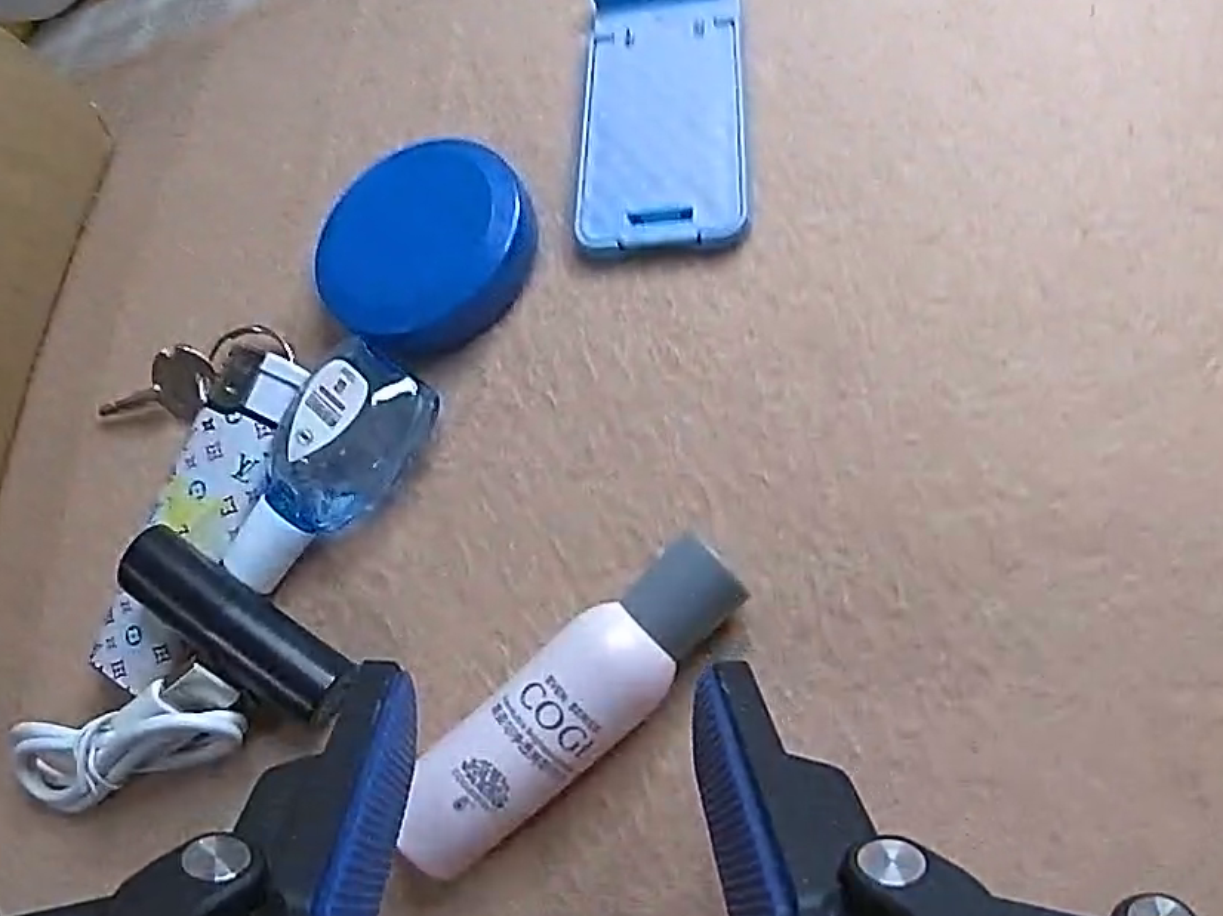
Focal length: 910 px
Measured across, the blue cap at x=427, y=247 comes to 48 millimetres.
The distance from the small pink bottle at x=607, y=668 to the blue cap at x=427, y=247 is 96 millimetres.
